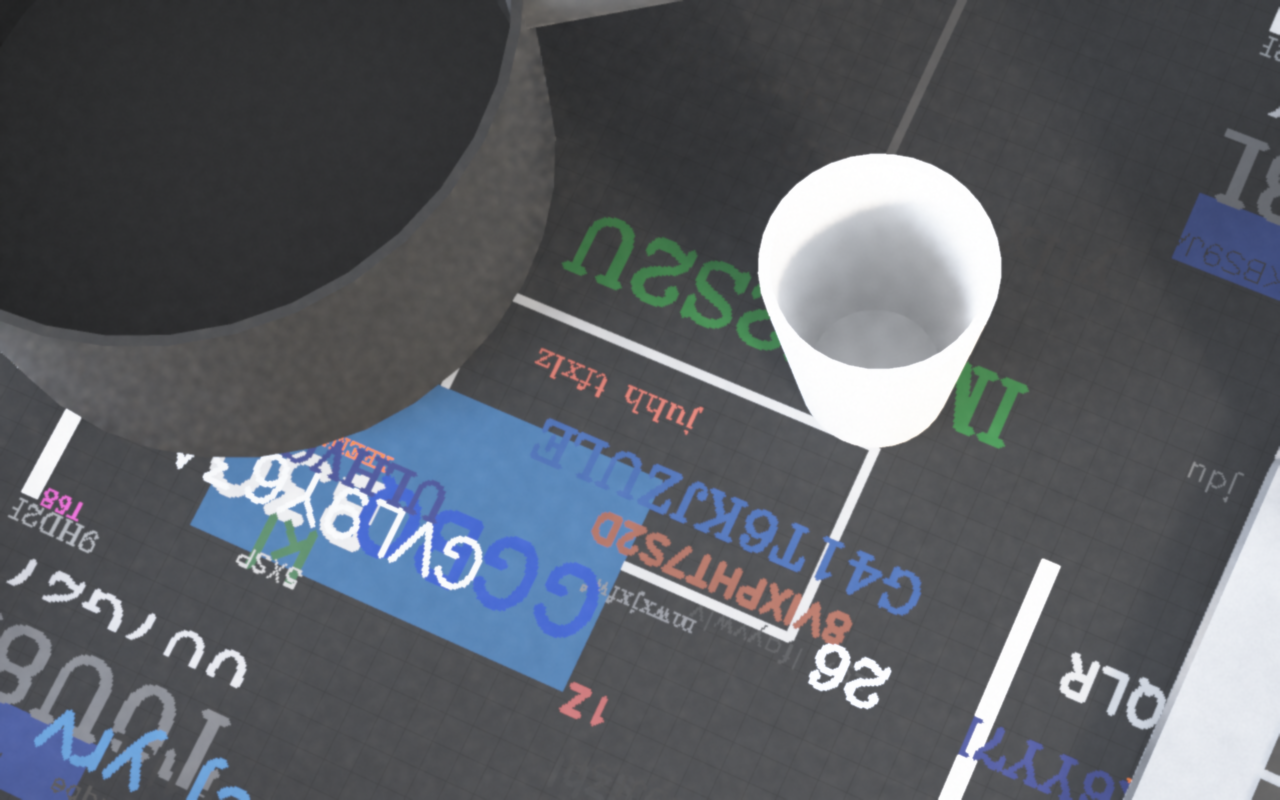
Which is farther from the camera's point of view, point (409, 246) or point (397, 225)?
point (397, 225)

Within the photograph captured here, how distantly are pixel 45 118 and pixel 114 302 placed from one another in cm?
6.9

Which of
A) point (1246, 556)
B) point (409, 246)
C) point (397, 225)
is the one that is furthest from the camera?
point (397, 225)

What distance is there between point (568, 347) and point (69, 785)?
199 mm

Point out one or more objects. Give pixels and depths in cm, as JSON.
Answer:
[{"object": "cup", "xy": [878, 292], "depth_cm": 78.9}]

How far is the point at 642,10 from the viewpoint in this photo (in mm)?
841

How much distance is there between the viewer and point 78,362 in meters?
0.72

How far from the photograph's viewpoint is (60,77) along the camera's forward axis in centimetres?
84.4

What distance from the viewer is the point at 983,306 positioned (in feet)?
2.30

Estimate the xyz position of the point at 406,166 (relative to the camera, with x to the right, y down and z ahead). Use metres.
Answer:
(-0.074, -0.074, 0.826)

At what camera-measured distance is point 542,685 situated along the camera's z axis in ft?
2.55

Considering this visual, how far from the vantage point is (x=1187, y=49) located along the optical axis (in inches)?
32.40

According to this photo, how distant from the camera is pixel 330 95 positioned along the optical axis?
83.5 cm

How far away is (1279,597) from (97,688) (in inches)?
13.76

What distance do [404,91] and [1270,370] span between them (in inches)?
11.13

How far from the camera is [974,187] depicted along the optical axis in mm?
814

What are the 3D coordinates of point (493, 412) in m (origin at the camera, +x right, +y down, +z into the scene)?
(-0.045, 0.004, 0.803)

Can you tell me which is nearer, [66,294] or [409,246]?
[409,246]
